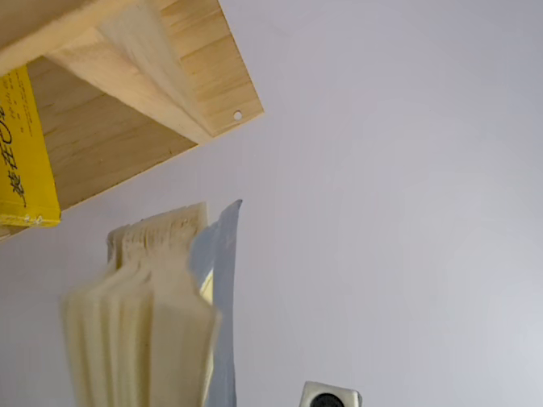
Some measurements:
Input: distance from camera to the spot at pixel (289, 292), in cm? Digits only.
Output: 67.4
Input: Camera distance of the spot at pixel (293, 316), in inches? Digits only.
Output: 26.6
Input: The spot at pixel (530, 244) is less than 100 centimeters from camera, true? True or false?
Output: True
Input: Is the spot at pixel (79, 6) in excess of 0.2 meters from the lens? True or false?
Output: False
